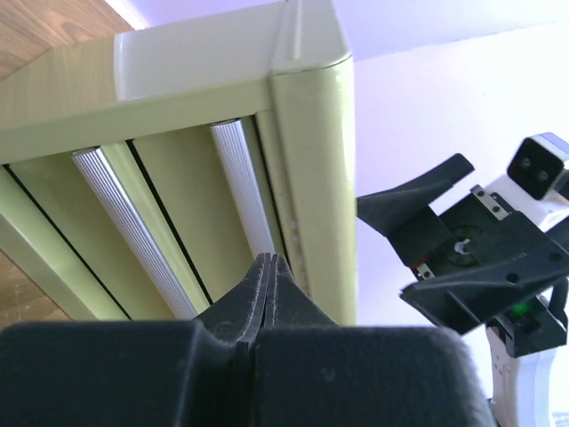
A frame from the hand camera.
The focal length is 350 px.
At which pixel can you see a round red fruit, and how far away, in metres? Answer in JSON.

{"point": null, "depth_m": null}

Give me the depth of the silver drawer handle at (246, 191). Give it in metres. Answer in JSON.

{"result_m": 0.171}

